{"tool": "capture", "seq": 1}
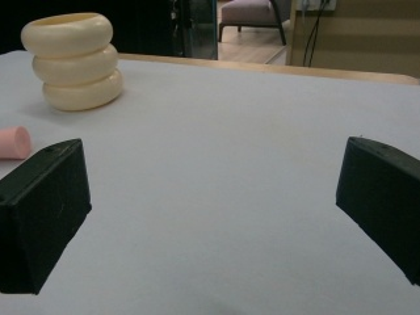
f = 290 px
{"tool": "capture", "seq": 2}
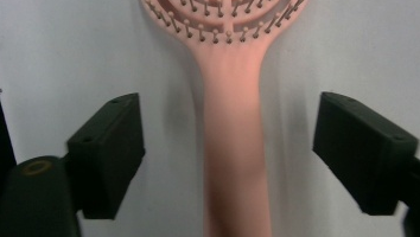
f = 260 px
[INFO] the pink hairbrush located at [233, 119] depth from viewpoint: 0.087 metres
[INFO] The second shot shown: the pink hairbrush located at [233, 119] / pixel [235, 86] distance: 0.012 metres
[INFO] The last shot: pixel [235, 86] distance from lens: 0.087 metres
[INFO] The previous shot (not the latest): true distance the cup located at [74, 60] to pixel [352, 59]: 1.357 metres
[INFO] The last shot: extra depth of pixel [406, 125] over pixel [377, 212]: 0.045 metres
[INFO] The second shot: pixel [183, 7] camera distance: 0.085 metres
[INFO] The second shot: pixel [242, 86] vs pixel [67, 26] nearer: pixel [242, 86]
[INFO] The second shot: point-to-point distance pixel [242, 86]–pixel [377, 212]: 0.054 metres
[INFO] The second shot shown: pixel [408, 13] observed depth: 0.112 metres
